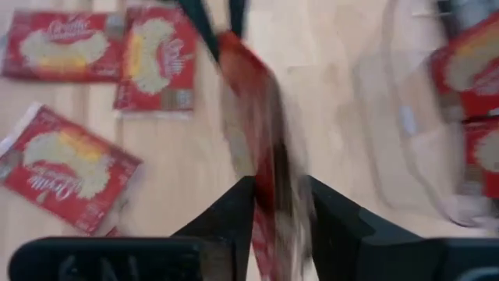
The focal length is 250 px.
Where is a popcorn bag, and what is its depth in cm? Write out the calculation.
Pixel: (157, 83)
Edges: (123, 57), (194, 60)
Span in the image = sqrt((194 - 123)^2 + (60 - 57)^2) = 71 px
Actual span: about 9.5 cm
Distance = focal length * actual span / span in the image = 250 * 9.5 / 71 = 33.5 cm
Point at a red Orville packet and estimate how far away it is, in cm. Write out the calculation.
Pixel: (66, 170)
Edges: (40, 206), (85, 128)
Span in the image = sqrt((85 - 40)^2 + (206 - 128)^2) = 90 px
Actual span: about 10.5 cm
Distance = focal length * actual span / span in the image = 250 * 10.5 / 90 = 29.2 cm
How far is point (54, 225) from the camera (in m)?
0.30
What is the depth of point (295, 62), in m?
0.37
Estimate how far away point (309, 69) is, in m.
0.37
